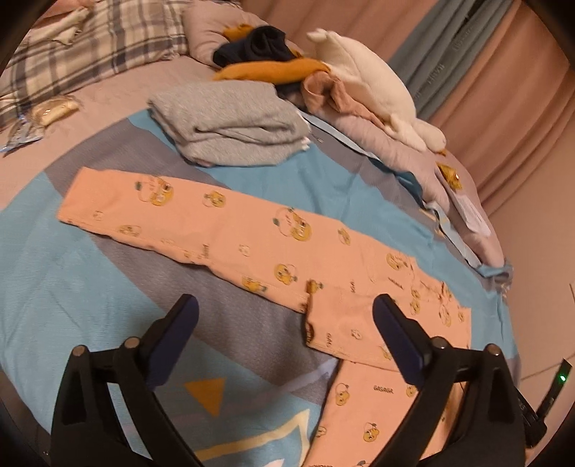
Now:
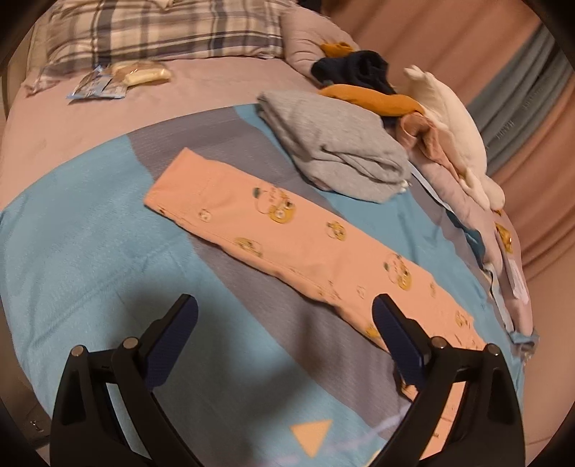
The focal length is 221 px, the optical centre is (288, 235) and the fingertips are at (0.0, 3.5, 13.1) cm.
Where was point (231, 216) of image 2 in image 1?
[118, 210]
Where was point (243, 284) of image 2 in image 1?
[128, 262]
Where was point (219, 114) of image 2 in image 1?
[116, 127]
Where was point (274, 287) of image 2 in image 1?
[153, 259]
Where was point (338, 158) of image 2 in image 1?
[216, 134]
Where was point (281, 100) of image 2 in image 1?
[162, 99]
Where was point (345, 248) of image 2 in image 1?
[225, 213]
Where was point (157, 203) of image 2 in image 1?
[66, 216]
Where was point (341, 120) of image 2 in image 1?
[217, 99]
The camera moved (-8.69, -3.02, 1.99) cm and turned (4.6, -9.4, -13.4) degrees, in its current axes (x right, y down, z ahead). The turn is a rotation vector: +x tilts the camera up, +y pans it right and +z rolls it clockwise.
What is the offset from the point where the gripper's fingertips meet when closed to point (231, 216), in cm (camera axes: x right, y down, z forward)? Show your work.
Same point in image 1: (118, 210)
Lens distortion: too large to triangulate
Depth ~ 18.6 cm
Right of the camera = (x - centre x) * depth / focal length = (231 - 288) * 18.6 / 221 = -4.8 cm
Down from the camera = (y - centre y) * depth / focal length = (216 - 235) * 18.6 / 221 = -1.6 cm
From the fingertips = (right, down, depth) - fingertips = (-4.8, -1.6, 18.6) - (0.0, 3.5, 13.1) = (-4.8, -5.1, 5.5) cm
Is that point where the fingertips would close? no
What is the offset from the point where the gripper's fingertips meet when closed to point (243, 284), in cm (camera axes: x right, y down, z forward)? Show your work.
Same point in image 1: (128, 262)
Lens distortion: too large to triangulate
Depth ~ 16.2 cm
Right of the camera = (x - centre x) * depth / focal length = (243 - 288) * 16.2 / 221 = -3.3 cm
Down from the camera = (y - centre y) * depth / focal length = (284 - 235) * 16.2 / 221 = 3.6 cm
From the fingertips = (right, down, depth) - fingertips = (-3.3, 3.6, 16.2) - (0.0, 3.5, 13.1) = (-3.3, 0.1, 3.1) cm
Is that point where the fingertips would close? no
